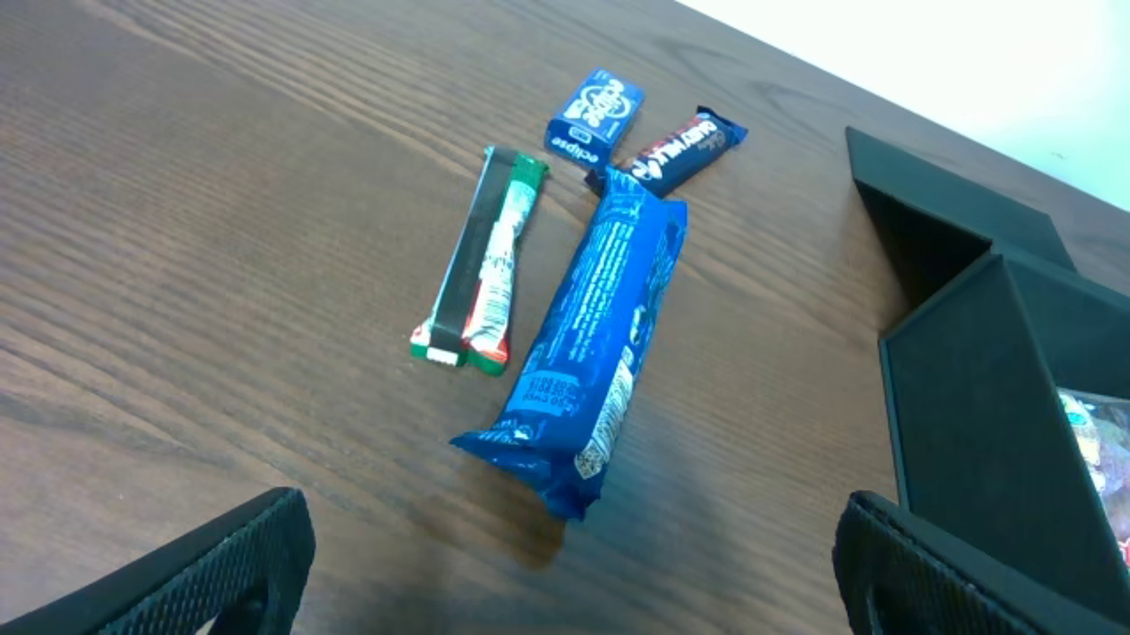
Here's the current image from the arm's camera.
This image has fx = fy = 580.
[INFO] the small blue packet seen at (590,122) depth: 33.4 centimetres
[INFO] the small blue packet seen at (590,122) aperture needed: 3.7 centimetres
